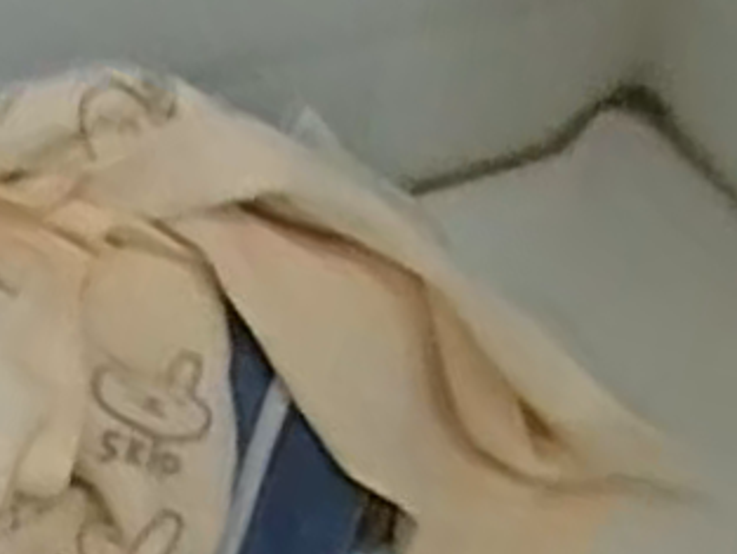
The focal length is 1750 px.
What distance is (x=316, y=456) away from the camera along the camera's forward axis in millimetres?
535

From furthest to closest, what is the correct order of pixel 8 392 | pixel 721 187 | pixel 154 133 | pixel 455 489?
pixel 721 187 > pixel 455 489 > pixel 154 133 > pixel 8 392

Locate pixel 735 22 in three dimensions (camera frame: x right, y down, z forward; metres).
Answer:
(0.142, -0.098, 0.705)

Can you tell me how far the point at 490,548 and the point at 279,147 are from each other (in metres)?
0.183

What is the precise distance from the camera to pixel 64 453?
46.5 cm

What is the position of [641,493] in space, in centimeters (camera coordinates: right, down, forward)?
(9.8, 7.9, 63.9)

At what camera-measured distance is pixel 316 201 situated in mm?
526

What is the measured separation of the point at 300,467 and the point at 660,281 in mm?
224

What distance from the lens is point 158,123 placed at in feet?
1.710

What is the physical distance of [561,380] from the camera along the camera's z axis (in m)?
0.572

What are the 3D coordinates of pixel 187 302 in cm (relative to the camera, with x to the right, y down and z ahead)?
(-5.5, 0.8, 53.0)

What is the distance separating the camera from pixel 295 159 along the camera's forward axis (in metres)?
0.528

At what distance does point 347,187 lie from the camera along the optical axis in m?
0.535

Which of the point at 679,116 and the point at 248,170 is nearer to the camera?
the point at 248,170

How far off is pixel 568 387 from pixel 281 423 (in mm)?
100

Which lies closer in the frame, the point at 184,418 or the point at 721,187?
the point at 184,418

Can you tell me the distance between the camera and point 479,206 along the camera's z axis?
714 millimetres

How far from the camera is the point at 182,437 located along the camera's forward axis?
0.496 meters

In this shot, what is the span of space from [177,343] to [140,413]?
0.119 feet

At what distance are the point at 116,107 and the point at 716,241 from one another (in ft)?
0.945

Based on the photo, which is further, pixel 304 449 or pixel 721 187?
pixel 721 187

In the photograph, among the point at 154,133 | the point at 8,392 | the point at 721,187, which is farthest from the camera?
the point at 721,187

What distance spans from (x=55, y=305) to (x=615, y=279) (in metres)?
0.285
